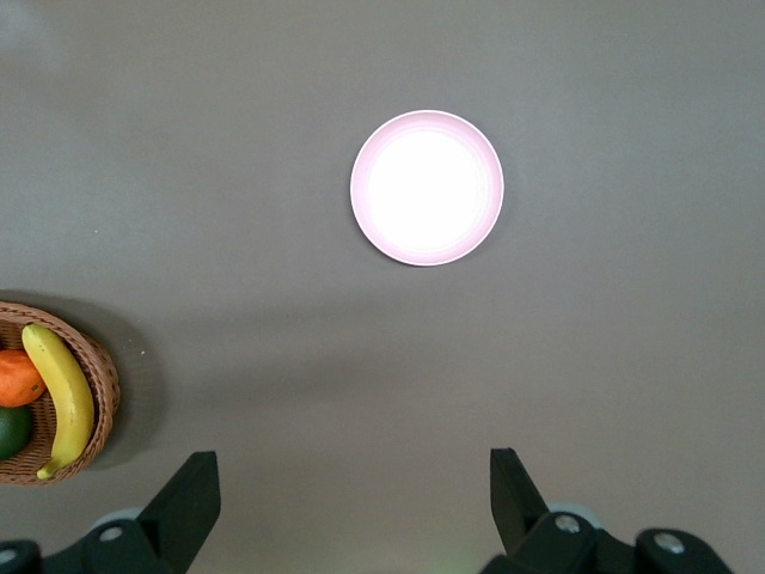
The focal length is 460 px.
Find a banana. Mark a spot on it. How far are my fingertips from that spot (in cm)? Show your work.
Where the fingertips would meet: at (354, 457), depth ≈ 16.4 cm
Banana: at (60, 370), depth ≈ 60.1 cm
Forward = object depth − fingertip depth = 60.1 − 16.4 = 43.7 cm
Right of the fingertips ≈ -41.6 cm
Down from the fingertips ≈ 4.7 cm
Total distance = √(forward² + right² + down²) = √(43.7² + (-41.6)² + 4.7²) = 60.5 cm
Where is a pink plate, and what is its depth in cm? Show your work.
Position in the image: (426, 179)
Opposite edges: (426, 110), (426, 264)
Size in the image = 264 − 110 = 154 px
Physical size ≈ 19.8 cm
Distance from the camera = focal length × physical size ÷ size in the image = 460 × 19.8 ÷ 154 = 59.1 cm
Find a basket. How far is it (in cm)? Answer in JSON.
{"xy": [19, 469], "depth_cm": 62.5}
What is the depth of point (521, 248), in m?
0.63
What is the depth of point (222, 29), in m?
0.60
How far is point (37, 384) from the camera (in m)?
0.61
